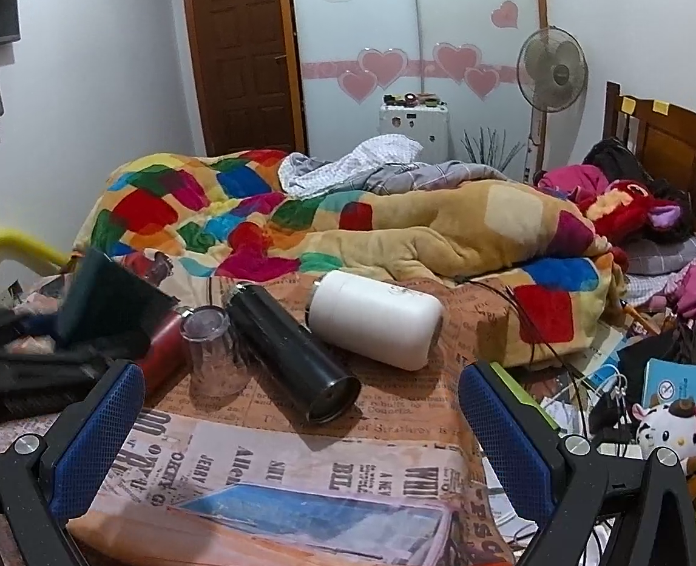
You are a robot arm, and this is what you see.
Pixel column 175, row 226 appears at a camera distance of thirty-four inches.
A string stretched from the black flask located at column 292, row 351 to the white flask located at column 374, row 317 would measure four inches.
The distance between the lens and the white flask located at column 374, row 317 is fifteen inches.
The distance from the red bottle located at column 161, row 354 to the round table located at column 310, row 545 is ten inches.
